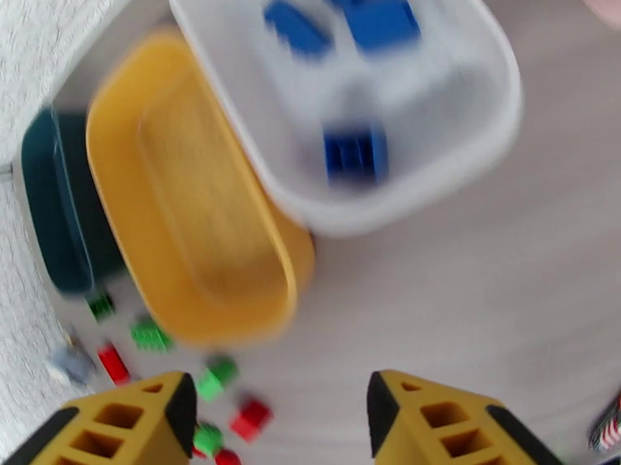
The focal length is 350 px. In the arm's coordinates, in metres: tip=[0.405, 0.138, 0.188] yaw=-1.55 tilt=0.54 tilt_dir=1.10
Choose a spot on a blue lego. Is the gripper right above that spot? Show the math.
Blue lego: pixel (302, 34)
Where the gripper would land: (405, 235)
Gap right in the picture ≈ -0.066 m
Gap up in the picture ≈ 0.139 m
Picture right, in the arm's axes = (cos(yaw), sin(yaw)) = (cos(-1.55), sin(-1.55)) = (0.021, -1.000)
Picture up, in the arm's axes = (-sin(yaw), cos(yaw)) = (1.000, 0.021)
Move = gap right · picture right + gap up · picture up = -0.066 · (0.021, -1.000) + 0.139 · (1.000, 0.021) = (0.138, 0.069) m
Goal = tip + move = (0.405, 0.138) + (0.138, 0.069) = (0.543, 0.207) m
Distance to move = √(0.138² + 0.069²) = 0.154 m
Lined up (within 0.02 m)? 0.154 ≥ 0.02, so no
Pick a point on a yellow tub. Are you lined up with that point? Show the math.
Yellow tub: pixel (219, 265)
Where the gripper would land: (405, 235)
Gap right in the picture ≈ -0.163 m
Gap up in the picture ≈ -0.048 m
Picture right, in the arm's axes = (cos(yaw), sin(yaw)) = (cos(-1.55), sin(-1.55)) = (0.021, -1.000)
Picture up, in the arm's axes = (-sin(yaw), cos(yaw)) = (1.000, 0.021)
Move = gap right · picture right + gap up · picture up = -0.163 · (0.021, -1.000) + (-0.048) · (1.000, 0.021) = (-0.051, 0.162) m
Goal = tip + move = (0.405, 0.138) + (-0.051, 0.162) = (0.354, 0.300) m
Distance to move = √((-0.051)² + 0.162²) = 0.170 m
Lined up (within 0.02 m)? 0.170 ≥ 0.02, so no
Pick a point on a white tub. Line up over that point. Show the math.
White tub: pixel (445, 95)
Where the gripper would land: (405, 235)
Gap right in the picture ≈ 0.025 m
Gap up in the picture ≈ 0.100 m
Picture right, in the arm's axes = (cos(yaw), sin(yaw)) = (cos(-1.55), sin(-1.55)) = (0.021, -1.000)
Picture up, in the arm's axes = (-sin(yaw), cos(yaw)) = (1.000, 0.021)
Move = gap right · picture right + gap up · picture up = 0.025 · (0.021, -1.000) + 0.100 · (1.000, 0.021) = (0.101, -0.023) m
Goal = tip + move = (0.405, 0.138) + (0.101, -0.023) = (0.506, 0.115) m
Distance to move = √(0.101² + (-0.023)²) = 0.104 m
Lined up to begin with (within 0.02 m)? 0.104 ≥ 0.02, so no
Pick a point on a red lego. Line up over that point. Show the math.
Red lego: pixel (253, 416)
Where the gripper would land: (405, 235)
Gap right in the picture ≈ -0.127 m
Gap up in the picture ≈ -0.216 m
Picture right, in the arm's axes = (cos(yaw), sin(yaw)) = (cos(-1.55), sin(-1.55)) = (0.021, -1.000)
Picture up, in the arm's axes = (-sin(yaw), cos(yaw)) = (1.000, 0.021)
Move = gap right · picture right + gap up · picture up = -0.127 · (0.021, -1.000) + (-0.216) · (1.000, 0.021) = (-0.219, 0.122) m
Goal = tip + move = (0.405, 0.138) + (-0.219, 0.122) = (0.186, 0.260) m
Distance to move = √((-0.219)² + 0.122²) = 0.251 m
Lined up to begin with (within 0.02 m)? 0.251 ≥ 0.02, so no
